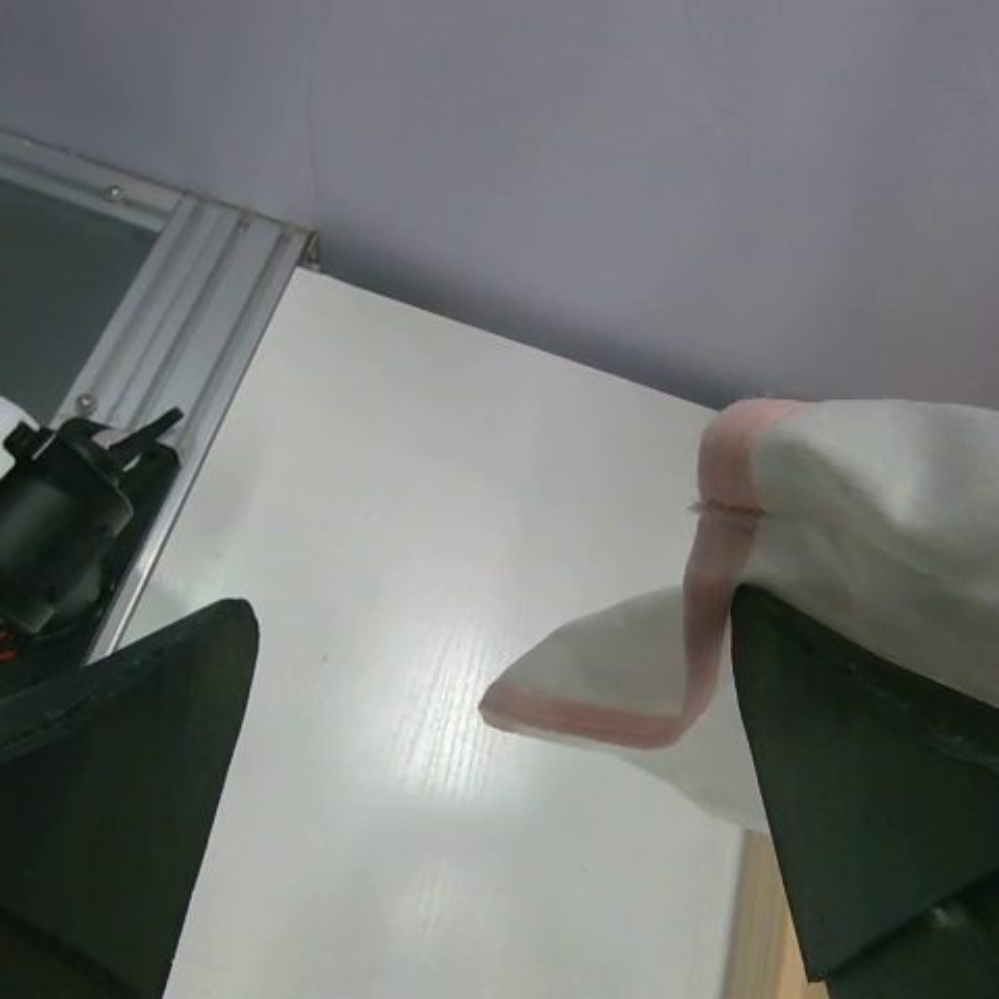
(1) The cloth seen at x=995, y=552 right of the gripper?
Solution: Yes.
